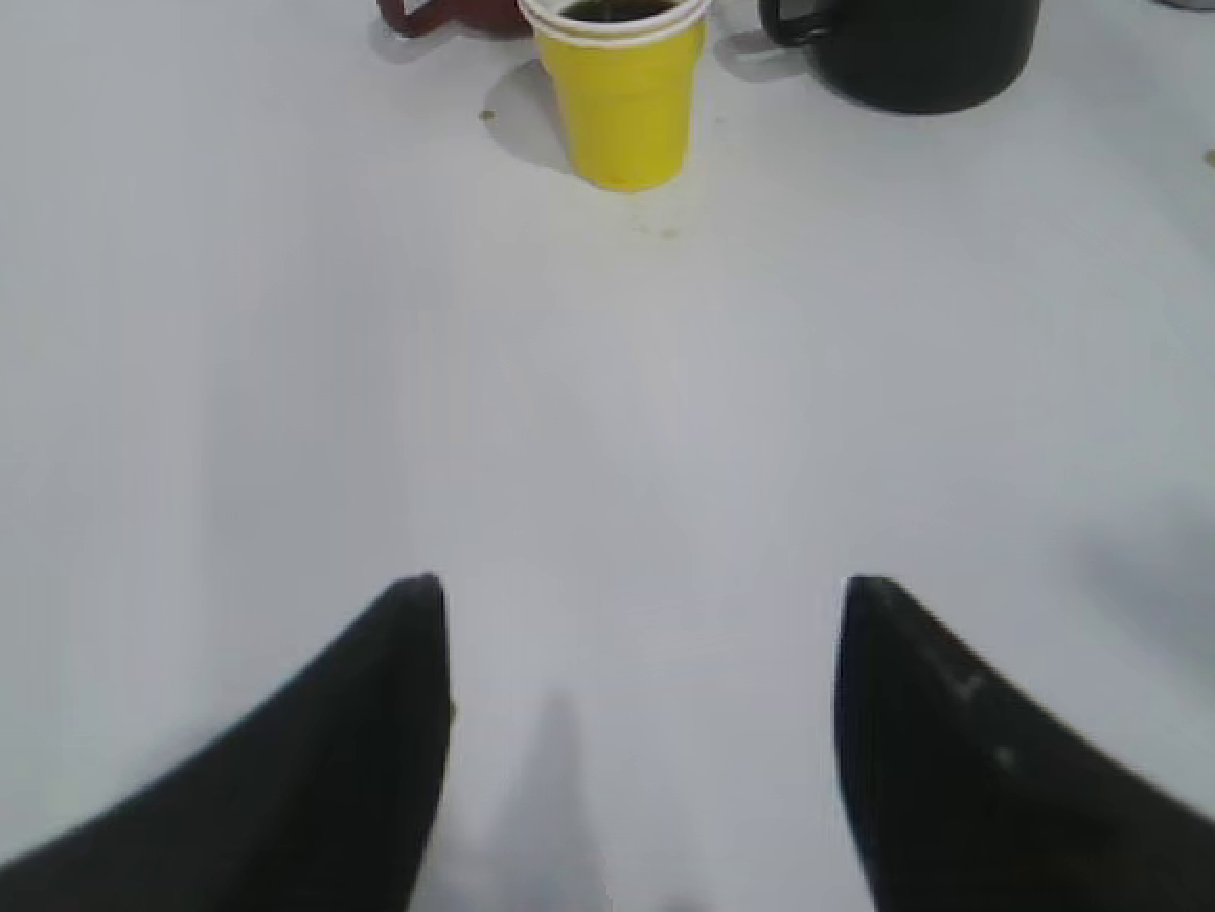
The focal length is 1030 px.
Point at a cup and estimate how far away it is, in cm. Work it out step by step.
Position in the image: (622, 74)
Edges: (536, 34), (695, 61)
Span in the image = √((695 - 536)² + (61 - 34)²) = 161 px
Actual span ≈ 5.8 cm
Depth = focal length × actual span / span in the image = 1030 × 5.8 / 161 = 37.1 cm
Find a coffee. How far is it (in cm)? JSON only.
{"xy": [611, 7], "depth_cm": 39.2}
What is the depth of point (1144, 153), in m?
0.398
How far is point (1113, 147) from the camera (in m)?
0.401
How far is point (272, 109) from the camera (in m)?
0.455
